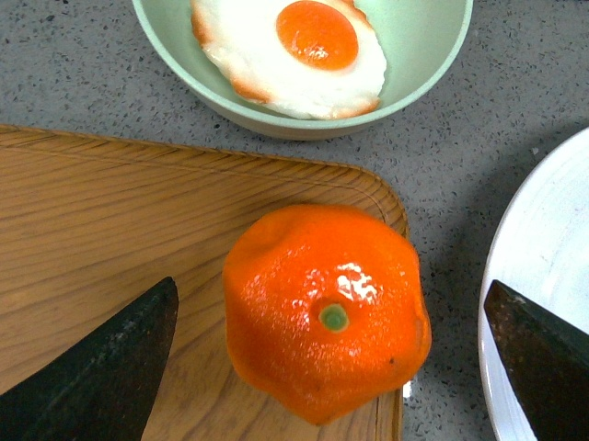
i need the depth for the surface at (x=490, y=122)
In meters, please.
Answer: 0.201 m
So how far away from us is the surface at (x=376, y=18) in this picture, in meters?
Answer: 0.182 m
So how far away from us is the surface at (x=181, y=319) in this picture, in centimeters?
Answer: 15.3 cm
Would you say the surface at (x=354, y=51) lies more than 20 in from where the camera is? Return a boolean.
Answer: false
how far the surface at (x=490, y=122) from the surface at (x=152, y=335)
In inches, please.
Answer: 7.9 in
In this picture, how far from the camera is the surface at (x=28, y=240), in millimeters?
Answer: 151 mm
